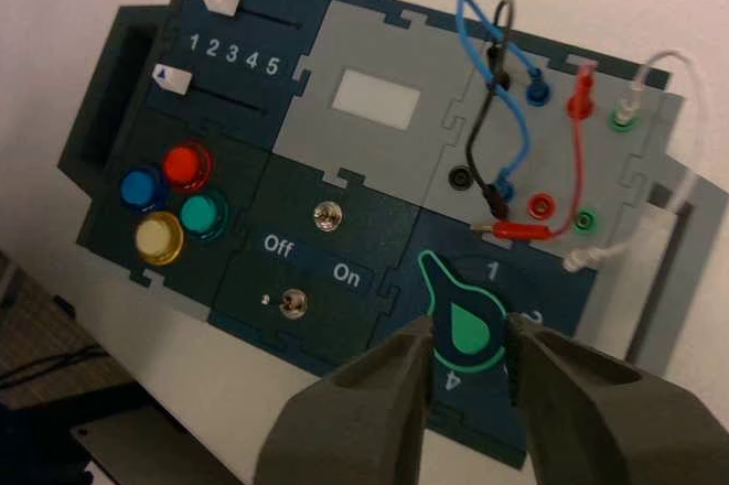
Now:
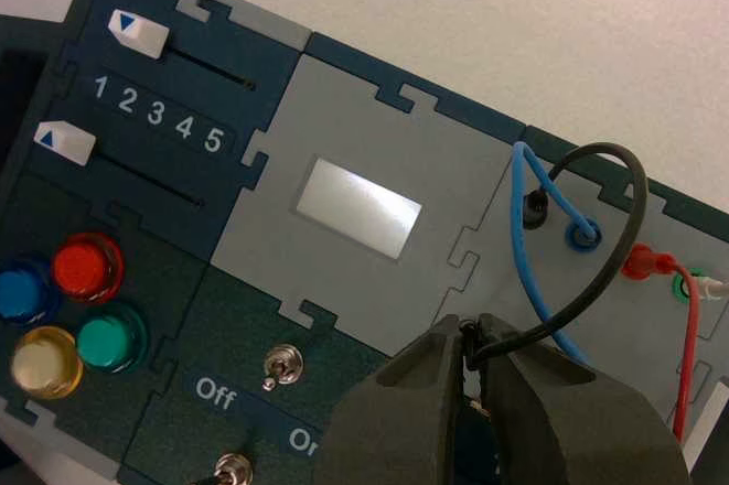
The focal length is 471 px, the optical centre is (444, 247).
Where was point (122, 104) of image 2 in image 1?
[209, 51]
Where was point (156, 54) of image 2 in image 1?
[231, 12]
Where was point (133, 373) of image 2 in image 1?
[219, 237]
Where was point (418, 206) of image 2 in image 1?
[417, 91]
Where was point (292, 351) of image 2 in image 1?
[333, 206]
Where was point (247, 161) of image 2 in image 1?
[296, 77]
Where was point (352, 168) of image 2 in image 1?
[370, 72]
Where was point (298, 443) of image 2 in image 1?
[340, 275]
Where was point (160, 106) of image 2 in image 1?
[235, 48]
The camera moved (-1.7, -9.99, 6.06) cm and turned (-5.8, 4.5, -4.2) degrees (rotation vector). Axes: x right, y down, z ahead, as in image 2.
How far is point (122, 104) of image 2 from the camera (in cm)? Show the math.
In image 1: (209, 51)
Lens distortion: small
With the camera's turn undone = (209, 51) rotated by (5.8, -4.5, 4.2) degrees = (165, -38)
Shift in y = -38 - 104 = -142 px
Pixels from centre = -38 - 247 = -285 px
Depth = (focal length * move down - pixels from centre * move ahead) / shift = (471 * (-9.99) - (-285) * 6.06) / (-142) = (-4705.29 - (-1727.1)) / (-142) = -2978.19 / (-142) = 21.0 cm
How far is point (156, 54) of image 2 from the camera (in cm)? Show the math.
In image 1: (231, 12)
Lens distortion: small
With the camera's turn undone = (231, 12) rotated by (5.8, -4.5, 4.2) degrees = (191, -81)
Shift in y = -81 - 54 = -135 px
Pixels from centre = -81 - 247 = -328 px
Depth = (focal length * move down - pixels from centre * move ahead) / shift = (471 * (-9.99) - (-328) * 6.06) / (-135) = (-4705.29 - (-1987.68)) / (-135) = -2717.61 / (-135) = 20.1 cm
